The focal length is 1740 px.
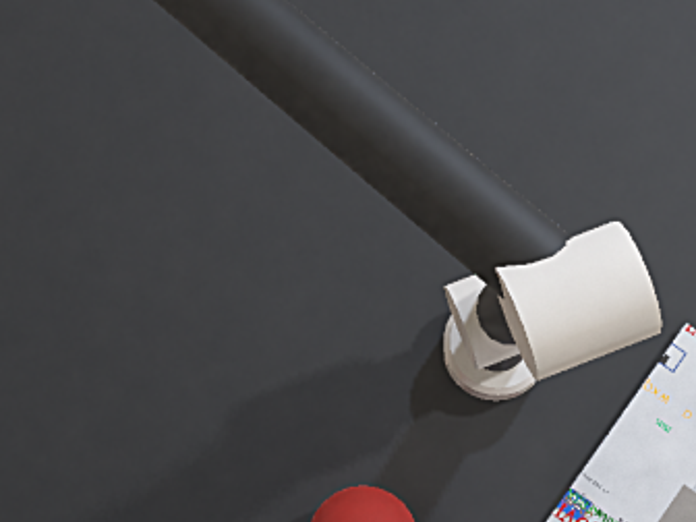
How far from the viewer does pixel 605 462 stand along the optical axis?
1119 mm

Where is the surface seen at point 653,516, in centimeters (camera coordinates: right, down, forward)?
(19.5, 16.4, 111.1)

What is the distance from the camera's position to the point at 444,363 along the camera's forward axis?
1151 mm

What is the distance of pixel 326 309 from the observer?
1.161 metres

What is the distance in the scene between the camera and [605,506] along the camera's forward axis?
3.653ft

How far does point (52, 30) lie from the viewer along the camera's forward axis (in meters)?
1.209

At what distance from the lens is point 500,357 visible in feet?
3.272

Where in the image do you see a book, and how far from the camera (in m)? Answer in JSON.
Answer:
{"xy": [686, 485], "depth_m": 1.114}

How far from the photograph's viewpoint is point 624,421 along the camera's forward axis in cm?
112.4

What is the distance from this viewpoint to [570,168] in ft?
3.854

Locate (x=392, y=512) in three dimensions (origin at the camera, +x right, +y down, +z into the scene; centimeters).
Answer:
(2.8, 15.6, 107.7)
